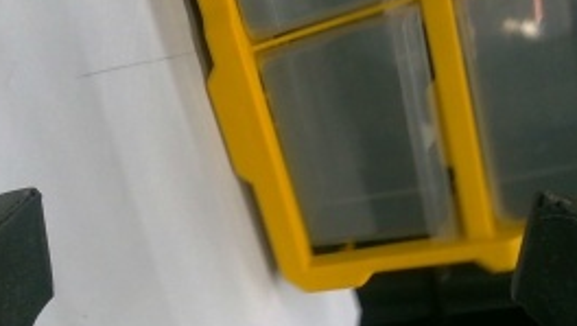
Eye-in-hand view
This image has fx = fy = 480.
Find the distance between point column 20, row 311 and the camera. Measure in mm.
Answer:
77 mm
Find the distance between point column 405, row 119 and the camera. Measure in mm.
Answer:
239 mm
Find the distance between point column 333, row 307 and the camera. Measure in mm.
Answer:
394 mm
Find the distance between point column 527, row 57 and the camera. Measure in mm.
Answer:
223 mm
Find the distance between point column 167, row 68 and the camera. Measure in mm.
Answer:
212 mm
Find the distance between point column 230, row 204 and the camera. Measure in mm.
Answer:
245 mm
